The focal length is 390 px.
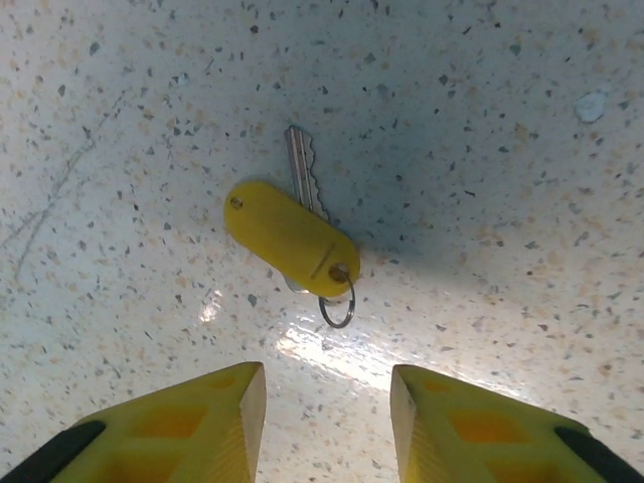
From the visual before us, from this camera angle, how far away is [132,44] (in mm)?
123

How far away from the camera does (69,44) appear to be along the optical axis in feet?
0.416

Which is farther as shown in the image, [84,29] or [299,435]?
[299,435]

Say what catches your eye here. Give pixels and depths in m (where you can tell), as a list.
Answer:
- small split ring [338, 310]
- long yellow tag [290, 237]: 0.122 m
- single key [301, 172]: 0.123 m

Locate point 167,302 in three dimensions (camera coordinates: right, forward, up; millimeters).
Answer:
(-56, 142, -22)

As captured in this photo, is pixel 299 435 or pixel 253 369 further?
pixel 299 435

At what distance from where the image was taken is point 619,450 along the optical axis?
12.5cm

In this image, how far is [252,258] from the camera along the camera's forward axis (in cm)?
13.2

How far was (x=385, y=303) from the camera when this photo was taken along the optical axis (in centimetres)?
12.8

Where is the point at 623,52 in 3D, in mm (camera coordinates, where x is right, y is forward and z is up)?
(79, 102, 49)

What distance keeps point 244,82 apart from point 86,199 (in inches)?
2.82

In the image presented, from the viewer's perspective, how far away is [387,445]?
0.139 meters

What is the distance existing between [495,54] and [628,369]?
10.3 centimetres

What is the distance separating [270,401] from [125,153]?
0.102 m

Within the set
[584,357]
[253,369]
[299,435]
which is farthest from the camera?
[299,435]

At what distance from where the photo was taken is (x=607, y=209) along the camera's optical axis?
0.110m

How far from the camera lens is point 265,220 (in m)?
0.124

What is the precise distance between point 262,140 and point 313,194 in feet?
0.077
